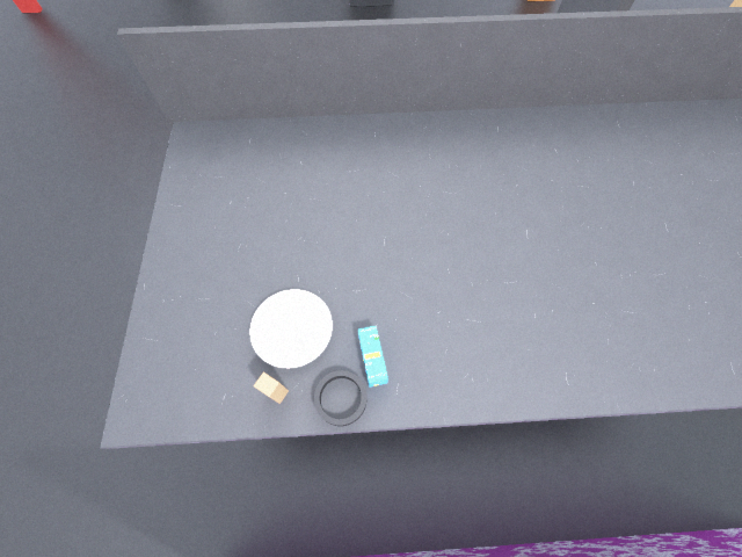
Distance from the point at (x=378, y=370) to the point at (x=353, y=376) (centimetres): 5 cm
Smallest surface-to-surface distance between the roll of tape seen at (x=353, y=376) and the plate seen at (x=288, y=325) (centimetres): 4 cm
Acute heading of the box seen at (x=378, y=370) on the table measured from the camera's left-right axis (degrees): 78°
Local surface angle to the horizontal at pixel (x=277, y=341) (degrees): 0°
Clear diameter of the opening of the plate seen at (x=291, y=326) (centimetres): 16 cm
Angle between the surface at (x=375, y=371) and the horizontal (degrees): 1°
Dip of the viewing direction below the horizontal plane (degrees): 64°
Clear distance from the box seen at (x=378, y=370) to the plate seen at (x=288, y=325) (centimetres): 5 cm
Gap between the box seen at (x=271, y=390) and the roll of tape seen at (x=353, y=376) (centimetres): 5 cm
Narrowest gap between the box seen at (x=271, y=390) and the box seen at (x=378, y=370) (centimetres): 15 cm
